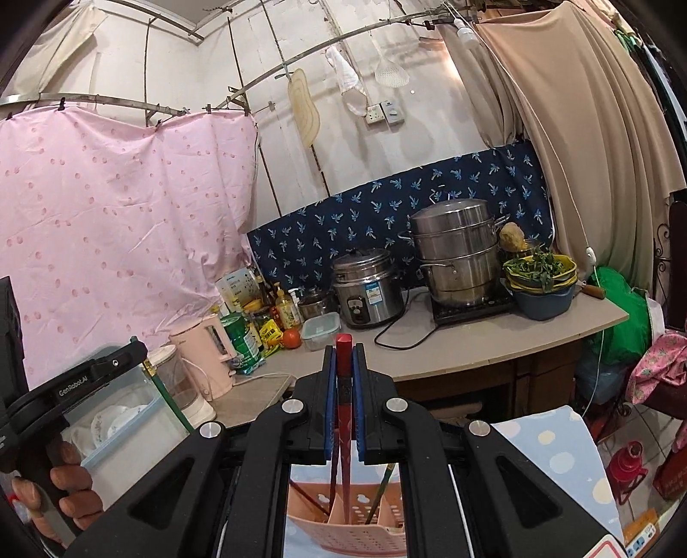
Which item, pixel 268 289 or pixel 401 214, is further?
pixel 268 289

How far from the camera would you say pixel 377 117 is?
103.5 centimetres

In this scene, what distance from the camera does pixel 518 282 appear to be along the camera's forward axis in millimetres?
641

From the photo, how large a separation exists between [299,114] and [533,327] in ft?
3.847

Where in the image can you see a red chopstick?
[344, 429]

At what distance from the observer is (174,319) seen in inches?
32.05

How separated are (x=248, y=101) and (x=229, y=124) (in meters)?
0.257

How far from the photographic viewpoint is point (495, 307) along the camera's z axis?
0.740 m

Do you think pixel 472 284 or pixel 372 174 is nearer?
pixel 472 284

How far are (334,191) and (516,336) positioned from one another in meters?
1.005

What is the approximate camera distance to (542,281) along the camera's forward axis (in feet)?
1.814

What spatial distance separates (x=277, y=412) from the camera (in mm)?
73

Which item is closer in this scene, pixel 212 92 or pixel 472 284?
pixel 472 284

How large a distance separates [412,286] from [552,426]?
931 millimetres

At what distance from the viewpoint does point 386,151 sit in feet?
3.646

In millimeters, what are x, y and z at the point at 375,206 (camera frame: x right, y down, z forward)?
(128, -350, 1094)

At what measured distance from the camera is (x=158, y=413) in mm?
407

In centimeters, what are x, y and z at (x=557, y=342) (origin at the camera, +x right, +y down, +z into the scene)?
(55.1, 14.1, 51.6)
